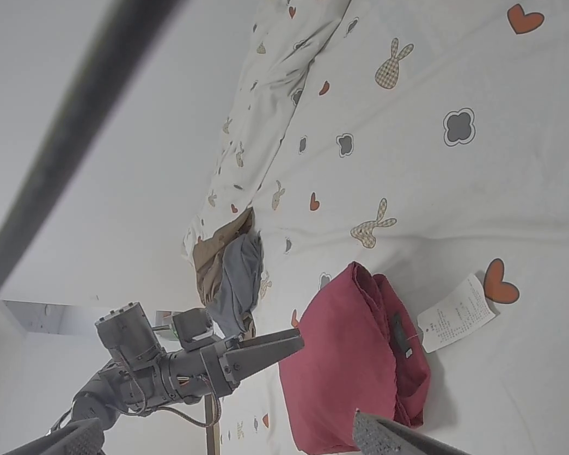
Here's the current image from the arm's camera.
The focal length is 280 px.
Relative to the camera, the spot at (194, 96) sits at a depth of 1190 mm.
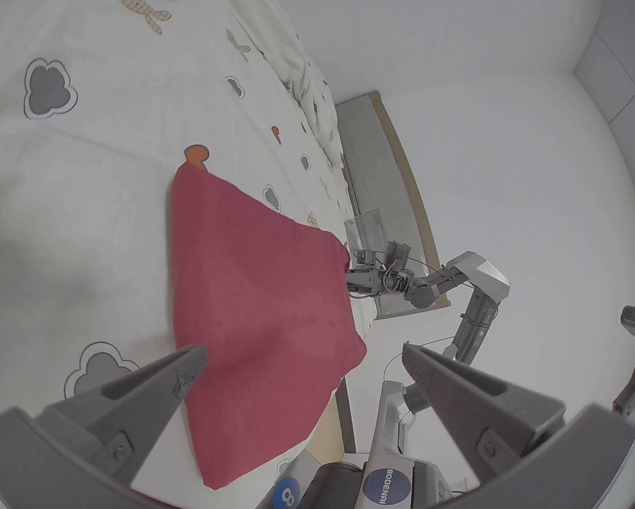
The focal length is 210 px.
Relative to the camera, the spot at (396, 106) sits at a depth of 1334 mm.
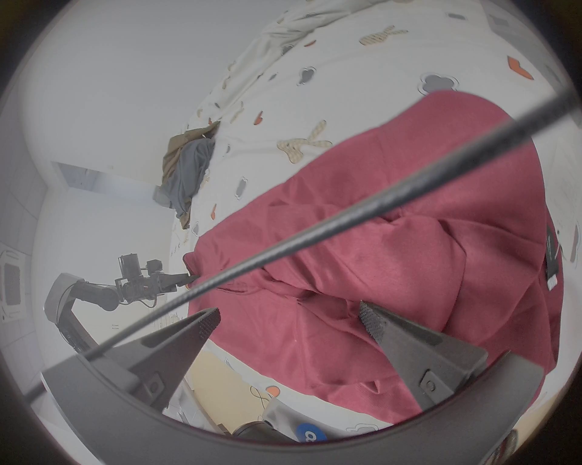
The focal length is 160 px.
Relative to the camera, the spot at (204, 196) sits at a depth of 475 mm.
